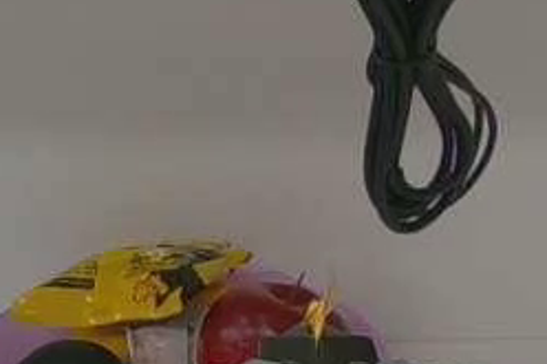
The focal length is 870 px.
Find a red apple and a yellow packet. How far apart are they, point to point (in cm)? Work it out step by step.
Red apple: pixel (252, 312), depth ~ 41.9 cm
Yellow packet: pixel (140, 283), depth ~ 43.3 cm
Gap across the image ~ 5.8 cm
Depth gap = 43.3 - 41.9 = 1.4 cm
Total distance = sqrt(gap across the image**2 + depth gap**2) = sqrt(5.8**2 + 1.4**2) = 6.0 cm
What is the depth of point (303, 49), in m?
0.511
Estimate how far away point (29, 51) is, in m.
0.511
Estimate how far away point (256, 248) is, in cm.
54.2
